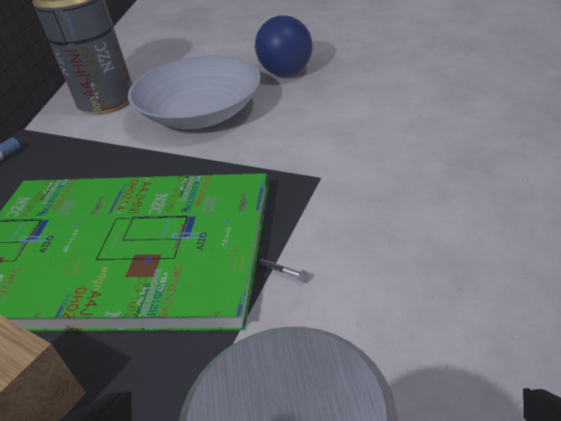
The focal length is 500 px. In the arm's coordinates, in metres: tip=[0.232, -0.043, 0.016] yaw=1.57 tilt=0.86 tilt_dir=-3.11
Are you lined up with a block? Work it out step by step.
Block: at (3, 375)
Where the gripper would land, going straight down: below the picture
Gap right in the picture ≈ -0.166 m
Gap up in the picture ≈ 0.072 m
Picture right, in the arm's axes = (cos(yaw), sin(yaw)) = (cos(1.57), sin(1.57)) = (0.001, 1.000)
Picture up, in the arm's axes = (-sin(yaw), cos(yaw)) = (-1.000, 0.001)
Move = gap right × picture right + gap up × picture up = -0.166 × (0.001, 1.000) + 0.072 × (-1.000, 0.001) = (-0.072, -0.166) m
Target = tip + move = (0.232, -0.043) + (-0.072, -0.166) = (0.160, -0.209) m
Length of the move = √((-0.072)² + (-0.166)²) = 0.181 m
Lined up (within 0.02 m)? 0.181 ≥ 0.02, so no
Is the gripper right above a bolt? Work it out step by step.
Bolt: at (286, 270)
Where the gripper would land, going straight down: below the picture
Gap right in the picture ≈ -0.031 m
Gap up in the picture ≈ 0.175 m
Picture right, in the arm's axes = (cos(yaw), sin(yaw)) = (cos(1.57), sin(1.57)) = (0.001, 1.000)
Picture up, in the arm's axes = (-sin(yaw), cos(yaw)) = (-1.000, 0.001)
Move = gap right × picture right + gap up × picture up = -0.031 × (0.001, 1.000) + 0.175 × (-1.000, 0.001) = (-0.175, -0.031) m
Target = tip + move = (0.232, -0.043) + (-0.175, -0.031) = (0.057, -0.074) m
Length of the move = √((-0.175)² + (-0.031)²) = 0.178 m
Lined up (within 0.02 m)? 0.178 ≥ 0.02, so no
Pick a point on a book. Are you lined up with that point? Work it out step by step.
Book: at (115, 256)
Where the gripper would land, going straight down: below the picture
Gap right in the picture ≈ -0.155 m
Gap up in the picture ≈ 0.187 m
Picture right, in the arm's axes = (cos(yaw), sin(yaw)) = (cos(1.57), sin(1.57)) = (0.001, 1.000)
Picture up, in the arm's axes = (-sin(yaw), cos(yaw)) = (-1.000, 0.001)
Move = gap right × picture right + gap up × picture up = -0.155 × (0.001, 1.000) + 0.187 × (-1.000, 0.001) = (-0.187, -0.155) m
Target = tip + move = (0.232, -0.043) + (-0.187, -0.155) = (0.045, -0.198) m
Length of the move = √((-0.187)² + (-0.155)²) = 0.243 m
Lined up (within 0.02 m)? 0.243 ≥ 0.02, so no
